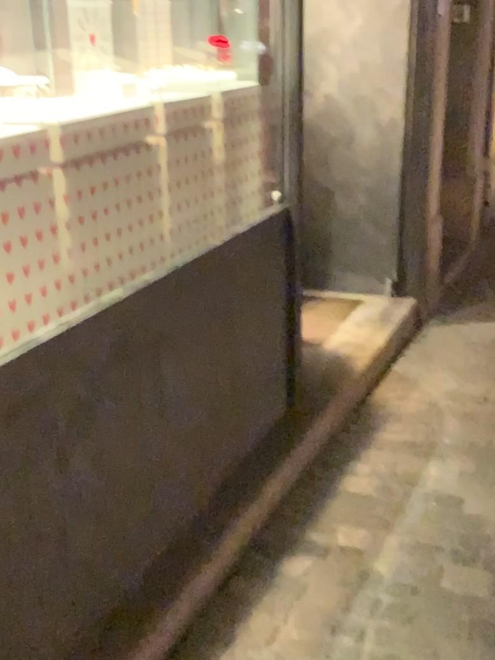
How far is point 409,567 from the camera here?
2.64 meters

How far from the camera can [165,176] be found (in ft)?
9.39

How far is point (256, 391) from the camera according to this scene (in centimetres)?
316

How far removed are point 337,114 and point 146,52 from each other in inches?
60.8

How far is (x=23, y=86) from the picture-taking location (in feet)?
8.44

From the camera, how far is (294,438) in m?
3.33

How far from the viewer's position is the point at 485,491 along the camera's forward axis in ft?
10.2

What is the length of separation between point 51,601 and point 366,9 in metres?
3.20

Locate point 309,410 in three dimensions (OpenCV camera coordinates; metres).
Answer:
(0.22, 0.28, 3.53)

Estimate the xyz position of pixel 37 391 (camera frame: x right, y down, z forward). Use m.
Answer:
(-0.40, 0.12, 1.93)

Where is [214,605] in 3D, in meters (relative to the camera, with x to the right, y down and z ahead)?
(-0.08, 0.67, 2.44)

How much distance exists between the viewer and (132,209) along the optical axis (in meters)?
2.70

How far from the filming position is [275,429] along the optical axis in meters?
3.30

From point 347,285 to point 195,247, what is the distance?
1.89 m

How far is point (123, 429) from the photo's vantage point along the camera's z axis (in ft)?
7.53
